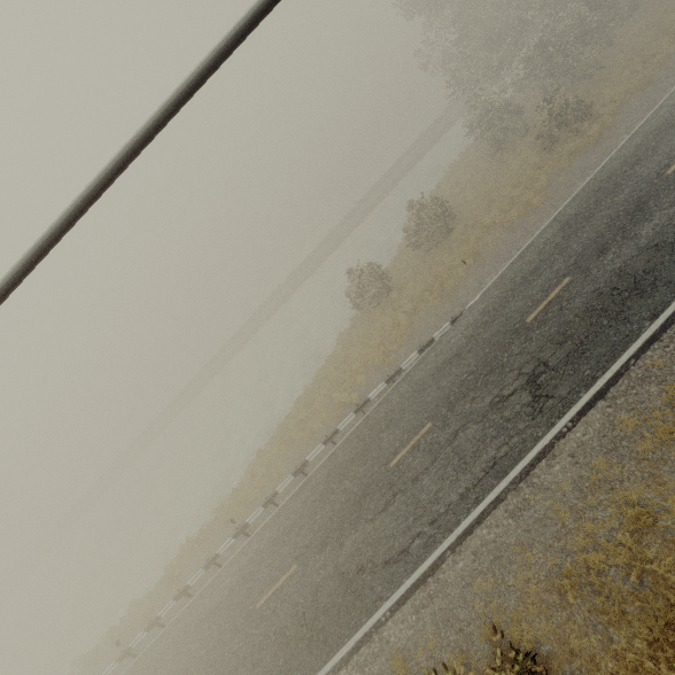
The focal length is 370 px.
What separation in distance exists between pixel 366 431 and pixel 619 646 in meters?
10.2

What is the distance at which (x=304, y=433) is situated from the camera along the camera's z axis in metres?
20.0

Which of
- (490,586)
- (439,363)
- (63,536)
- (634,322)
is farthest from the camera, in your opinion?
(63,536)

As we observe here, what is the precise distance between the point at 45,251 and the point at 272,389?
27.7 meters

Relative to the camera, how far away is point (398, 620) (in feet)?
33.0

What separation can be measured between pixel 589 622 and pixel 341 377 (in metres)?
15.1

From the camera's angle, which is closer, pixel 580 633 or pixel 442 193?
pixel 580 633

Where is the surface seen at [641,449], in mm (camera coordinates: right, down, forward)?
(7257, 2692, 8894)

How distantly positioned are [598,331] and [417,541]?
28.0 ft

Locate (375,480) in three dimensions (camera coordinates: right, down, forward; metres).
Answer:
(1.43, 5.40, 13.75)

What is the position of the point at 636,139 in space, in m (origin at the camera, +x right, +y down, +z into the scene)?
(13.14, -8.69, 16.62)

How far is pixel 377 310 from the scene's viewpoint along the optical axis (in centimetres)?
2355

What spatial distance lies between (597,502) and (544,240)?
37.8ft

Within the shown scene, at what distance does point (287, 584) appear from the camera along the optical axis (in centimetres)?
1336

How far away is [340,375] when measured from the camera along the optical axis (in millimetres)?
21544

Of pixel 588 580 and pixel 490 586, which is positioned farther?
pixel 490 586

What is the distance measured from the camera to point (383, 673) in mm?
9454

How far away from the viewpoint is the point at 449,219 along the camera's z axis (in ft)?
79.5

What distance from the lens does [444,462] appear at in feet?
40.0

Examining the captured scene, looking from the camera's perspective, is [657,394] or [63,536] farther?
[63,536]

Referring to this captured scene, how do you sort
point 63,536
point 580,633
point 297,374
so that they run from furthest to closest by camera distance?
point 63,536 > point 297,374 > point 580,633
